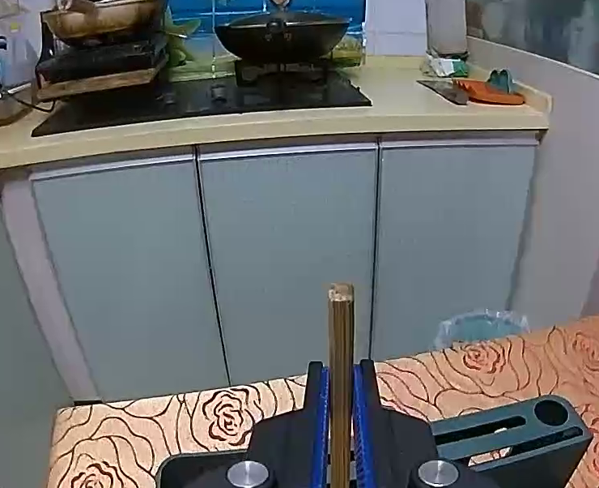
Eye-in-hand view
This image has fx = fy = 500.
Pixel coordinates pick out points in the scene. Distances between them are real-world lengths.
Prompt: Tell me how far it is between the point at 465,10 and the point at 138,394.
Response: 142 cm

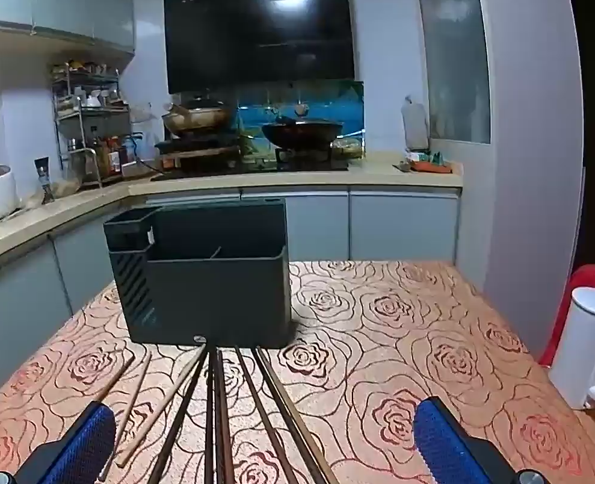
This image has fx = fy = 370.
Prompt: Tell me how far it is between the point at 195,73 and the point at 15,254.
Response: 117 cm

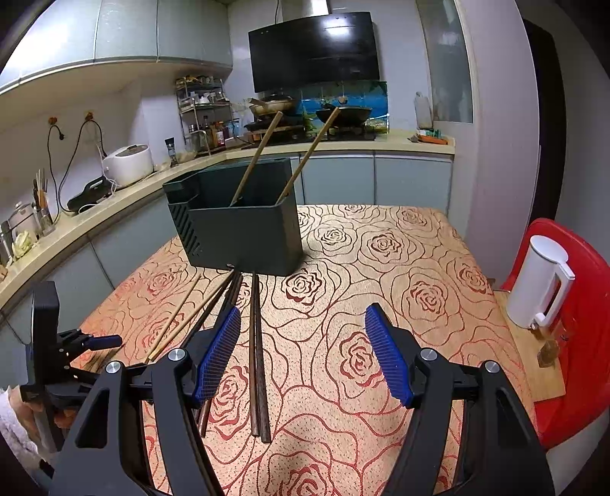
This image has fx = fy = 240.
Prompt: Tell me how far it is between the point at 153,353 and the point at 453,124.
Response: 128 cm

